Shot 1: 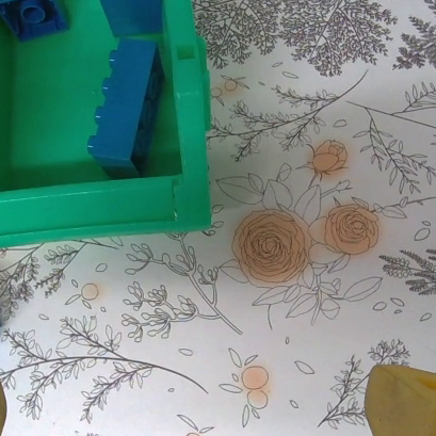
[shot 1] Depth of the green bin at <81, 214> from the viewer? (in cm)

Its depth is about 18.7 cm.

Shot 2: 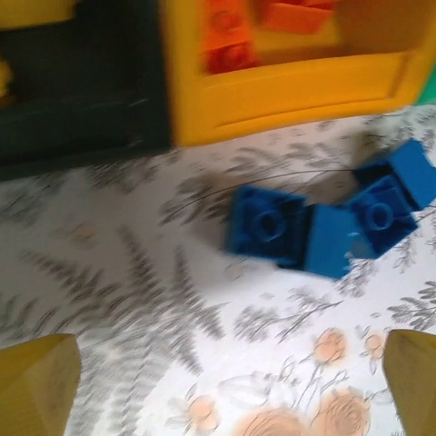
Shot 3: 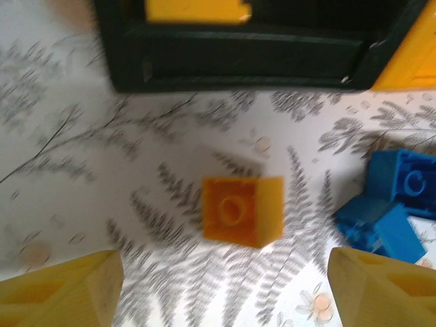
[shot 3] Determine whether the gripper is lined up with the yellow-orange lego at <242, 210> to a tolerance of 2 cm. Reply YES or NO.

YES

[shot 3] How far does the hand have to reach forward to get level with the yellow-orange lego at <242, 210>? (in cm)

Around 3.1 cm to go.

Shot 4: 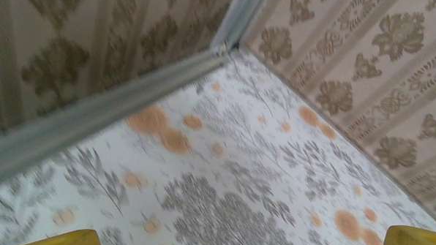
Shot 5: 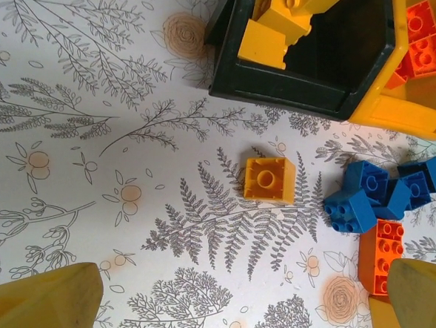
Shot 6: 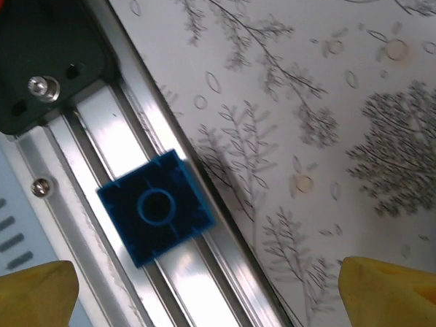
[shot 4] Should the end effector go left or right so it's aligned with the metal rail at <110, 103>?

Left.

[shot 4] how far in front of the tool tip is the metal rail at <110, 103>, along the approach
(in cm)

Roughly 22.1 cm ahead of the tips.

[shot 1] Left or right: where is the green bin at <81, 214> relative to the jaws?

The green bin at <81, 214>? left.

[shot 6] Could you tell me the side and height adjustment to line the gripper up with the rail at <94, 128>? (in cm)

Jog 5.8 cm to the left and 2.6 cm up.

